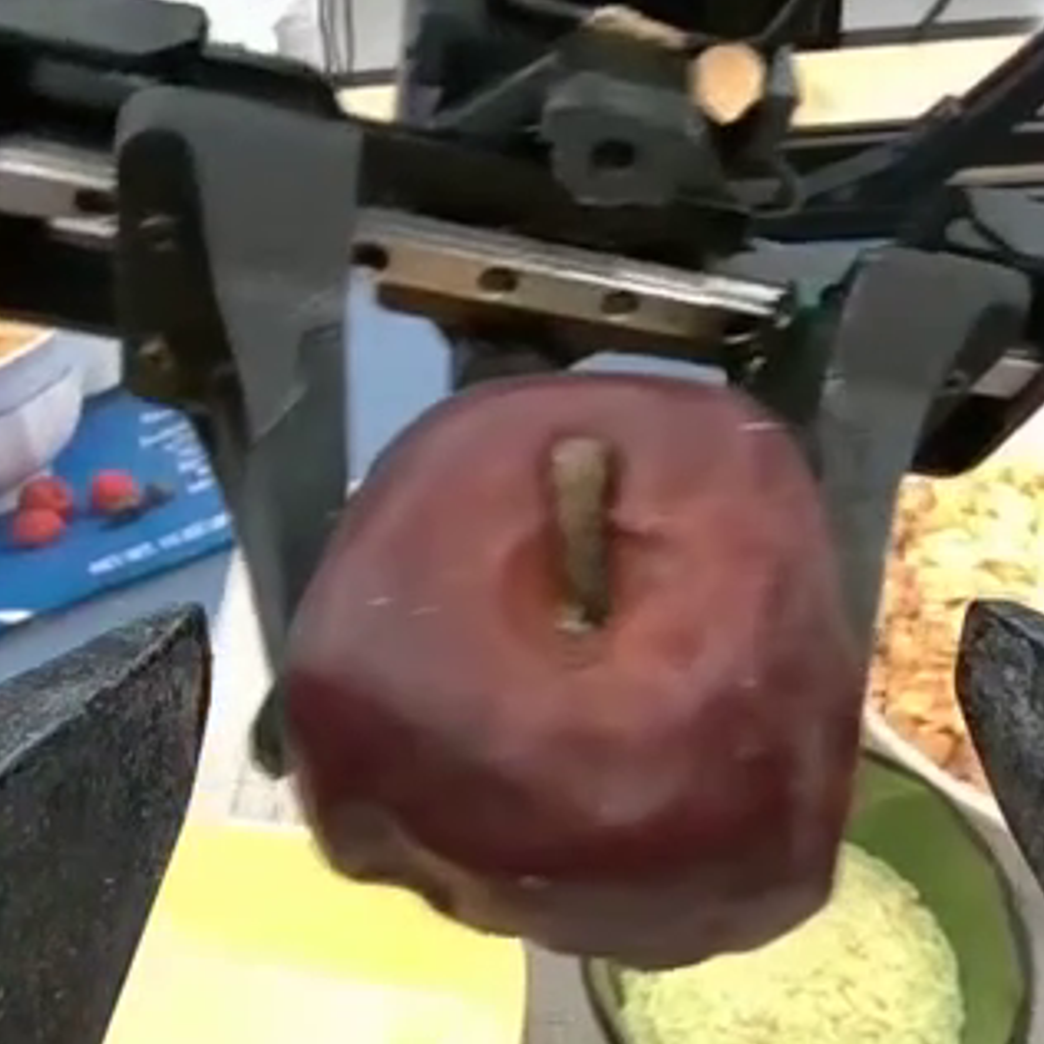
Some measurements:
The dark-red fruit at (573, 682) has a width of 55 millimeters.
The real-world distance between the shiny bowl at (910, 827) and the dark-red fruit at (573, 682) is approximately 178 millimeters.
